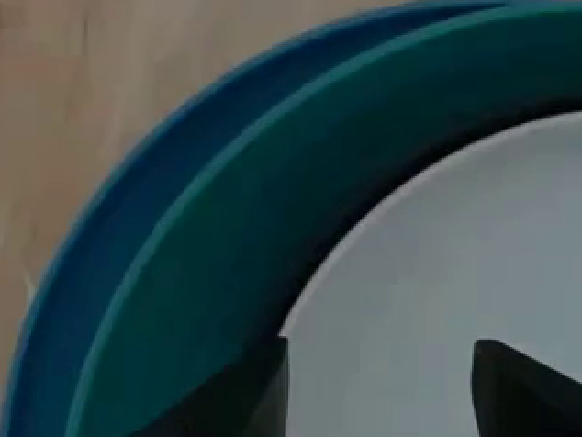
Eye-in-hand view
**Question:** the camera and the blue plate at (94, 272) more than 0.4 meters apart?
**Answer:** nope

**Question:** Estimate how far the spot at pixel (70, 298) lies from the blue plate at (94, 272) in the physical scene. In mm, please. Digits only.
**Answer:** 9

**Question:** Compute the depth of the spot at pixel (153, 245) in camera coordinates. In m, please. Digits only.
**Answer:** 0.133

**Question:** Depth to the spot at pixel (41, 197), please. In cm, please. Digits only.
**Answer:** 17.6

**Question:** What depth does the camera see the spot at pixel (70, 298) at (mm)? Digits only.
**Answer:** 158

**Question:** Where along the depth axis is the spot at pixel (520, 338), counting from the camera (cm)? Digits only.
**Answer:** 15.8

